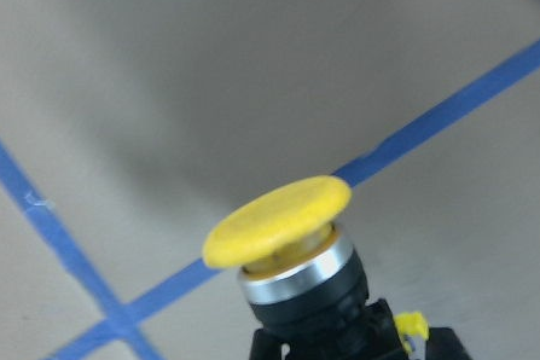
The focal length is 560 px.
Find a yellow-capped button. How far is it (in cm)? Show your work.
Position in the image: (289, 220)
Edges: (205, 262), (351, 189)
Apparent size = sqrt((351 - 205)^2 + (262 - 189)^2) = 163 px
Physical size ≈ 4.1 cm
Distance from the camera = focal length * physical size / apparent size = 560 * 4.1 / 163 = 14.1 cm
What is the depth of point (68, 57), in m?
0.19
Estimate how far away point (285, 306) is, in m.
0.13
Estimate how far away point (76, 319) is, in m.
0.21
